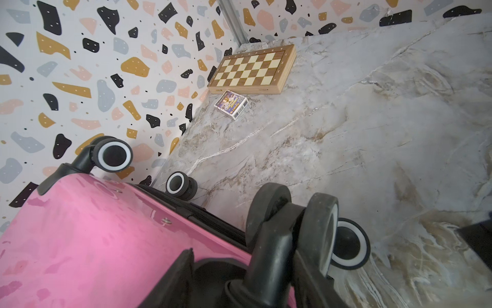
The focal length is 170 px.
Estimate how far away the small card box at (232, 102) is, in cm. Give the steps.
Real size ≈ 6.2 cm
Edges: (224, 113), (239, 94)
Size in the image = √((239 - 224)² + (113 - 94)²) = 24 px
Distance = focal length · real size / size in the image = 170 · 6.2 / 24 = 43.9 cm
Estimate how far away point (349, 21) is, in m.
0.422
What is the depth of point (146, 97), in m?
0.470
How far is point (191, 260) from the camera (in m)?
0.087
